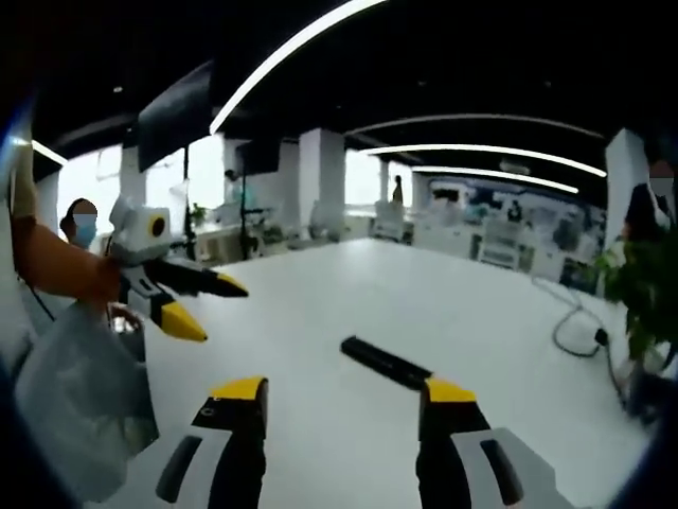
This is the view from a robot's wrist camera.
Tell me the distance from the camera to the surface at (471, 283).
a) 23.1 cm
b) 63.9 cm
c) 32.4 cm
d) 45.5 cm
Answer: b
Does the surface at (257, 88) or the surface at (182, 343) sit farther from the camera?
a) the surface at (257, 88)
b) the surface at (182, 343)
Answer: a
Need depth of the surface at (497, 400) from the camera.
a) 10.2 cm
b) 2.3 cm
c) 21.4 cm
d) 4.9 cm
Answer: c
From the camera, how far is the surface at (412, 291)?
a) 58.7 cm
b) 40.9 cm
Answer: a
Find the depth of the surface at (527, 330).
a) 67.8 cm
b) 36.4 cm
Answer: b
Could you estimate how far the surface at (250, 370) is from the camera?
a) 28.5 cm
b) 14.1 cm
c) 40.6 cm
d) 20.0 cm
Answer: a
